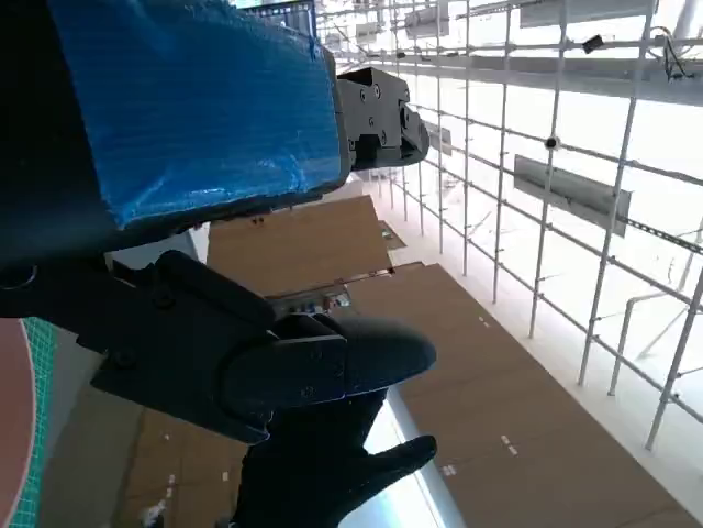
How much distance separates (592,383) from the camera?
2523 mm

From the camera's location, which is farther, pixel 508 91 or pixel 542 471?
pixel 508 91

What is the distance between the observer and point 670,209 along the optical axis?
2006mm

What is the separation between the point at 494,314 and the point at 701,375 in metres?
1.246

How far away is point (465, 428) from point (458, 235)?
2108mm

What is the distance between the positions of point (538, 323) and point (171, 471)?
244.0 cm

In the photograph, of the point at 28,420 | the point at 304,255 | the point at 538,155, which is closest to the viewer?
the point at 28,420

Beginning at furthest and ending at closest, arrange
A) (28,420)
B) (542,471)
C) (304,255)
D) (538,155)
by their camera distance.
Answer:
(304,255), (538,155), (542,471), (28,420)

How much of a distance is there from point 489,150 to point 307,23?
240.1cm

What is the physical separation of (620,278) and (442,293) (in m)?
1.090

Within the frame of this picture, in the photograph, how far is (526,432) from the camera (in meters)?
1.997

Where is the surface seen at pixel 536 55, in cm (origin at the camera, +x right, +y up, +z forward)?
(107.0, 121.2, 245.3)

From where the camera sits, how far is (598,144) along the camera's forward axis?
2.232m

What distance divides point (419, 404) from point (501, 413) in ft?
1.321

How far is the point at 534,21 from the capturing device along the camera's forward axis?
238.0 cm

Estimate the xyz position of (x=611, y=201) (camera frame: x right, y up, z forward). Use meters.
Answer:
(1.349, 0.336, 2.210)

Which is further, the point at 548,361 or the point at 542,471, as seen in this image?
the point at 548,361

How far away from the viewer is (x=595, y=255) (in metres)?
2.446

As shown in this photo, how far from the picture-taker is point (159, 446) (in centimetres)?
223.5

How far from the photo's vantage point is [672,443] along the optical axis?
6.935ft

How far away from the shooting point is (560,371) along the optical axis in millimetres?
2627

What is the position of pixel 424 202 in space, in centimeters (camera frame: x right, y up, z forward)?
(73.6, 63.2, 427.7)

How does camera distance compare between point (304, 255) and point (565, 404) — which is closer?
point (565, 404)
